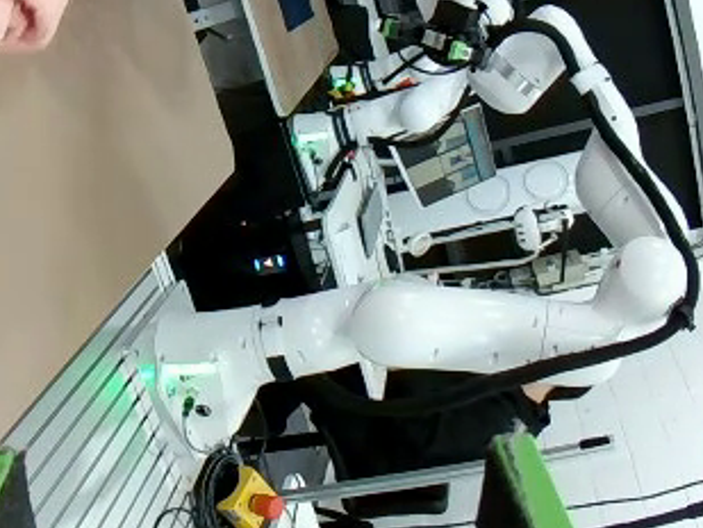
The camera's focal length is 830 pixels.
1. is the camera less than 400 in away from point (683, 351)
Yep.
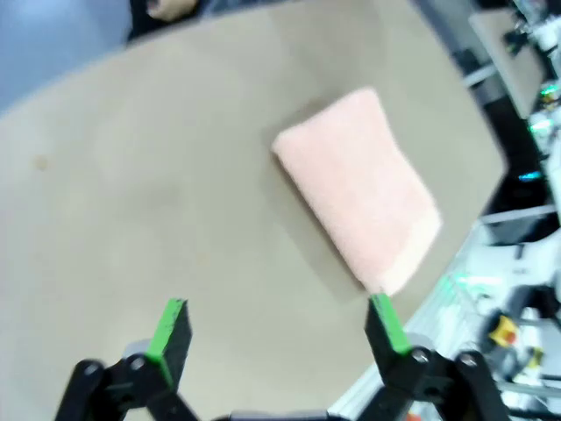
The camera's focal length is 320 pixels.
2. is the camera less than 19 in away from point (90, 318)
Yep.
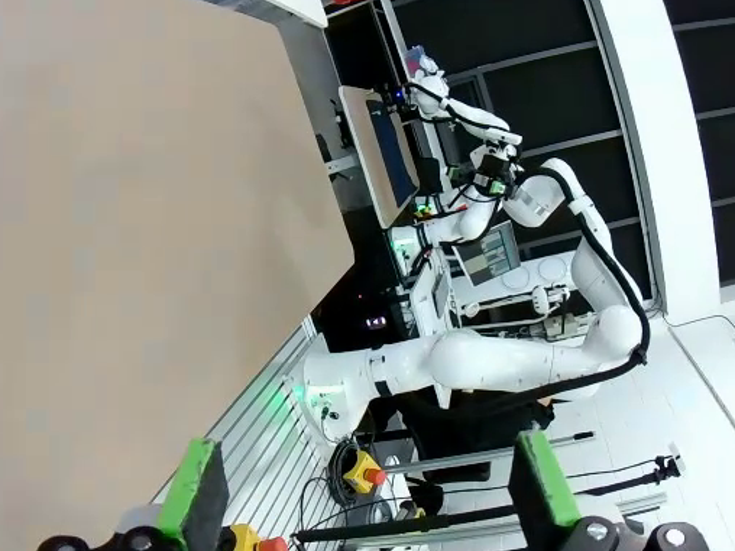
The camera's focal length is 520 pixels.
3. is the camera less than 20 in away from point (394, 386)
Nope.
